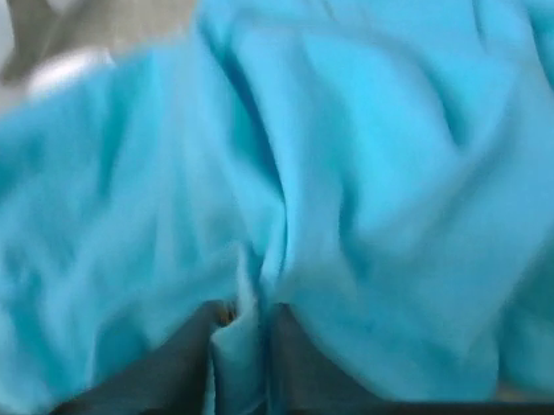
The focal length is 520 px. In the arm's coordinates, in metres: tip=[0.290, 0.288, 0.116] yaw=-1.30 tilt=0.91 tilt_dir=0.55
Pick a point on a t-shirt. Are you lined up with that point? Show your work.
T-shirt: at (357, 135)
Going straight down, the gripper lands at: (324, 287)
Offset right in the image ≈ 0.028 m
Offset up in the image ≈ 0.055 m
Image right, in the arm's axes = (cos(yaw), sin(yaw)) = (cos(-1.30), sin(-1.30)) = (0.267, -0.964)
Image up, in the arm's axes = (-sin(yaw), cos(yaw)) = (0.964, 0.267)
Move = offset right × image right + offset up × image up = 0.028 × (0.267, -0.964) + 0.055 × (0.964, 0.267) = (0.060, -0.012) m
Goal = tip + move = (0.290, 0.288) + (0.060, -0.012) = (0.350, 0.276) m
Length of the move = √(0.060² + (-0.012)²) = 0.061 m
Lined up (within 0.02 m)? 0.061 ≥ 0.02, so no
